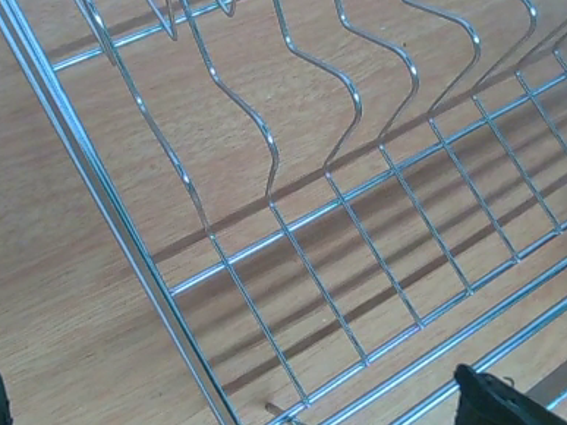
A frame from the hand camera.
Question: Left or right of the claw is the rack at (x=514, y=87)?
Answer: right

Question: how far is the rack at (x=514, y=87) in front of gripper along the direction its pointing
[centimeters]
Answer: ~24.8 cm

